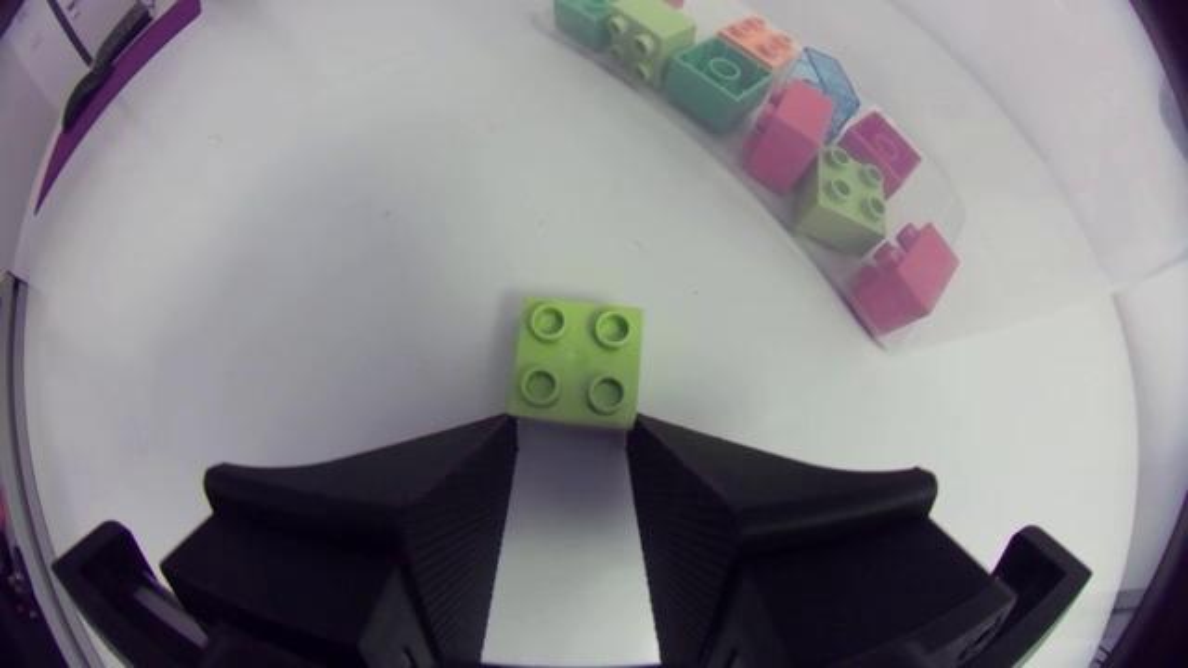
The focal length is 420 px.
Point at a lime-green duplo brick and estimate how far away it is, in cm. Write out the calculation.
Pixel: (576, 377)
Edge pixels: (517, 356), (638, 369)
Apparent span = √((638 - 517)² + (369 - 356)²) = 122 px
Physical span ≈ 2.9 cm
Distance from the camera = focal length × physical span / apparent span = 420 × 2.9 / 122 = 10.0 cm
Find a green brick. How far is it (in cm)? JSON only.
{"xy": [637, 19], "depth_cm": 13.4}
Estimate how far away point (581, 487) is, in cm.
11.2
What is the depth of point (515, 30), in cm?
17.9
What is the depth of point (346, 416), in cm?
11.5
